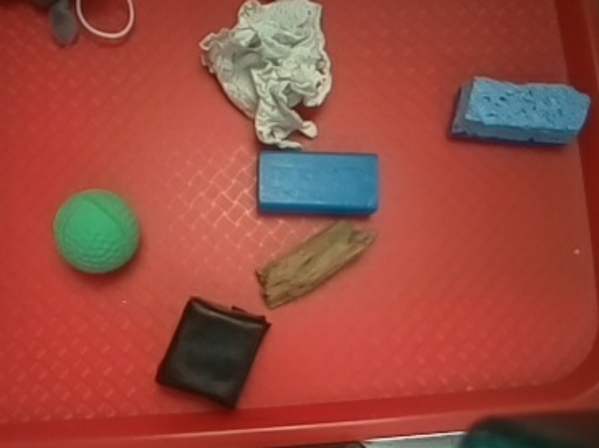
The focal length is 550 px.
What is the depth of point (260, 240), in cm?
28.9
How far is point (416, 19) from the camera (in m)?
0.299
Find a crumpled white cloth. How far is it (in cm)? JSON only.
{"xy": [270, 58], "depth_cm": 26.9}
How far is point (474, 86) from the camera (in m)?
0.277
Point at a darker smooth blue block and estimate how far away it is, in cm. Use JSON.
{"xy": [320, 181], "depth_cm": 27.9}
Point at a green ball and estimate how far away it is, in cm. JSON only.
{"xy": [98, 230], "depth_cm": 26.1}
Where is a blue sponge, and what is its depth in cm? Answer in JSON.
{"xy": [520, 111], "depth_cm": 27.7}
